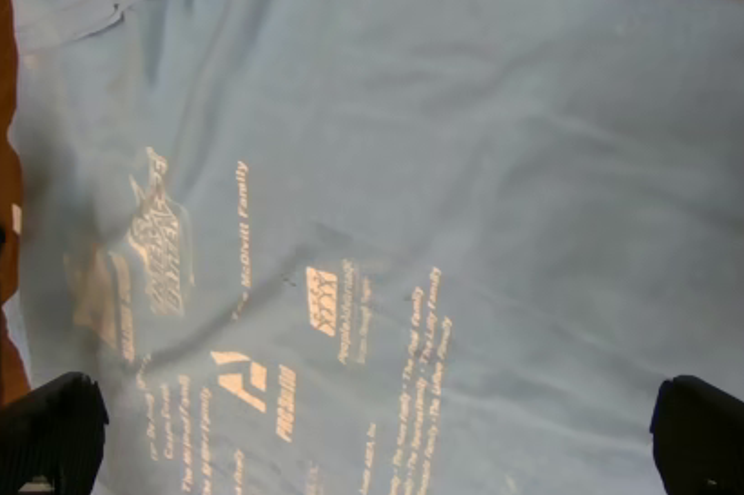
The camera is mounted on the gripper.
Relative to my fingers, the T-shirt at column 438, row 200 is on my right.
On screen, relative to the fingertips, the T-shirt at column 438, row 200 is higher.
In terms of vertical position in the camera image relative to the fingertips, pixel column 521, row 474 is further down.
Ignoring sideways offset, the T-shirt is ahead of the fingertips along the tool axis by 17 centimetres.
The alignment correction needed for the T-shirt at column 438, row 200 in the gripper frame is 3 centimetres to the right and 4 centimetres down.
